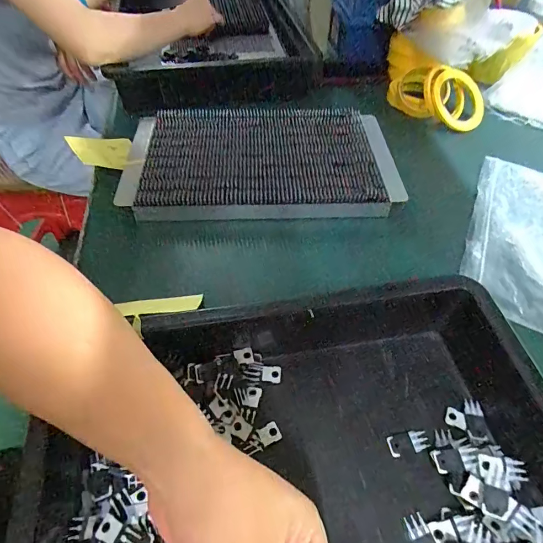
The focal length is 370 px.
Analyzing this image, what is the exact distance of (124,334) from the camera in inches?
9.89

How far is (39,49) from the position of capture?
71.4 centimetres

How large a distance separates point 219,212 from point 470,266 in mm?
313

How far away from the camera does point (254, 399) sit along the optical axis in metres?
0.331

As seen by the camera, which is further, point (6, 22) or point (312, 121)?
point (6, 22)

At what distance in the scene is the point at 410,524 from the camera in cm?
28.0

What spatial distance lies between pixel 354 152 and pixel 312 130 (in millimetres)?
83

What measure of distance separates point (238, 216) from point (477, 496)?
0.374m

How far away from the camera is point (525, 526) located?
0.859ft

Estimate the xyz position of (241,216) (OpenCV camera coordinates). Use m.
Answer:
(-0.039, -0.072, 0.489)

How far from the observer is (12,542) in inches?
10.38

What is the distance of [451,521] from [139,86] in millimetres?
775

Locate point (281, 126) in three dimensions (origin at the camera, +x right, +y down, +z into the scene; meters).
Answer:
(0.017, -0.237, 0.612)

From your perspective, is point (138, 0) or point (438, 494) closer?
point (438, 494)

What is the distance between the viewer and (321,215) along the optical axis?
1.625 feet

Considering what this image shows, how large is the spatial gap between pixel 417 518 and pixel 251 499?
157 mm

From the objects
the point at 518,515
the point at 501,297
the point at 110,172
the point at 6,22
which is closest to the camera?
the point at 518,515

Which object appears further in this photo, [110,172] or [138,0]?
[138,0]

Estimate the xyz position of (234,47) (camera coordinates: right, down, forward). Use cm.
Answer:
(-7.9, -47.7, 79.9)

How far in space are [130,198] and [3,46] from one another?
508mm

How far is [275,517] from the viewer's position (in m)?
0.200

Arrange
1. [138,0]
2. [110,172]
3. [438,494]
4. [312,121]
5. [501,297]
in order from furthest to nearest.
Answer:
[138,0] > [312,121] > [110,172] > [501,297] > [438,494]

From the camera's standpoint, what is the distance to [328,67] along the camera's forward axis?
0.938m
